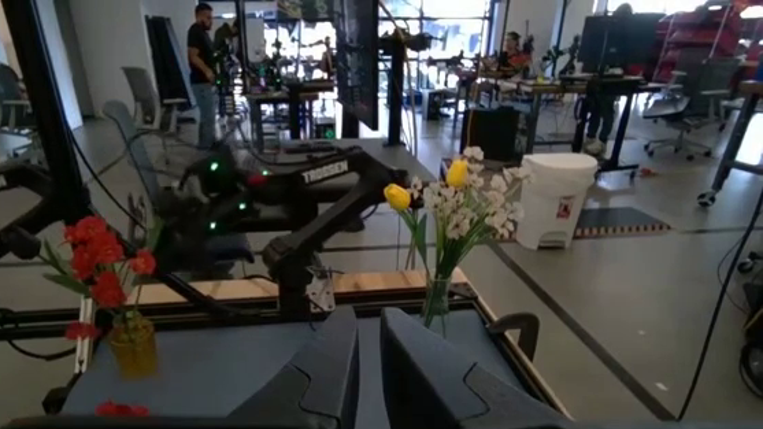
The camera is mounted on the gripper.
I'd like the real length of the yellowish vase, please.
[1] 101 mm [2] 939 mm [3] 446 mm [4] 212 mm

[1] 101 mm

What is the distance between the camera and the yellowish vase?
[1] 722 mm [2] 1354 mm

[1] 722 mm

